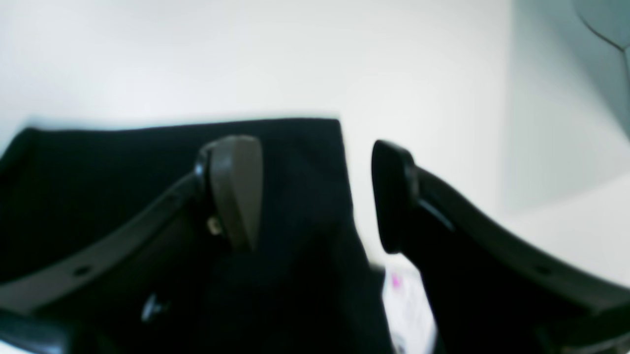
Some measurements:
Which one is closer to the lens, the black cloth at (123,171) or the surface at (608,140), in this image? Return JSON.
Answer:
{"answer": "black cloth at (123,171)"}
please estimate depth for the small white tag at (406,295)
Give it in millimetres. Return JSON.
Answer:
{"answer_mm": 180}
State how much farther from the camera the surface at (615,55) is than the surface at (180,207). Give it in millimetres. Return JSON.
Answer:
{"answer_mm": 163}
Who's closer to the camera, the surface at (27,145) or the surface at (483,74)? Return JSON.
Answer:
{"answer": "surface at (27,145)"}
